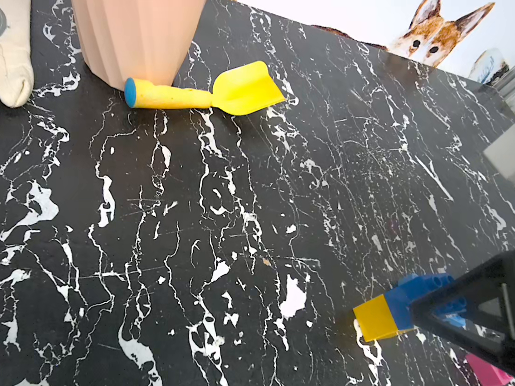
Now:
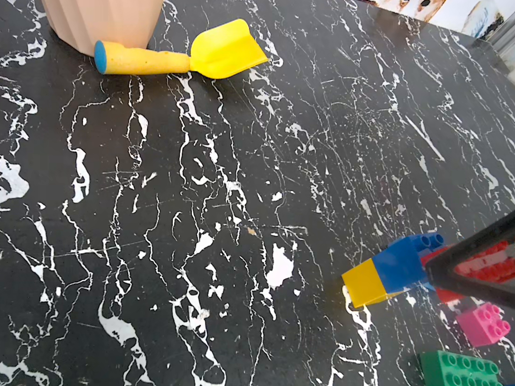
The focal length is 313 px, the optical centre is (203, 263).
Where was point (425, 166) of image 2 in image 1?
[435, 205]
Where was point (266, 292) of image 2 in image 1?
[279, 322]
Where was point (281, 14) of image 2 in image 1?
[297, 56]
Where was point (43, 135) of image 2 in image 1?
[73, 161]
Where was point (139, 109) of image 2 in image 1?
[163, 140]
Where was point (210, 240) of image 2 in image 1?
[226, 269]
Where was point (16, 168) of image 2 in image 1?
[47, 192]
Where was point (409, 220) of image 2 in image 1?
[419, 257]
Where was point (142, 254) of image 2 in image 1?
[161, 279]
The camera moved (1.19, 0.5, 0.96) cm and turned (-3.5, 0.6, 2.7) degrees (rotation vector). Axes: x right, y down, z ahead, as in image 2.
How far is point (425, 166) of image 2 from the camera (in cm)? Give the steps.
Same point in image 1: (435, 205)
Lens distortion: small, but non-square pixels can throw off triangulation
Depth by eye ≈ 41.6 cm
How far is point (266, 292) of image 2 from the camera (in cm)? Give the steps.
Same point in image 1: (279, 322)
Lens distortion: small
With the camera's turn undone = (279, 322) rotated by (3.5, -0.6, -2.7) degrees = (277, 299)
Disparity in x = 277 − 266 = 11 px
Pixels from centre = 277 − 203 = 74 px
Depth = (focal length × move right − pixels from centre × move ahead) ÷ disparity = (313 × 1.19 − 74 × 0.96) ÷ 11 = (372.47 − 71.04) ÷ 11 = 301.43 ÷ 11 = 27.4 cm
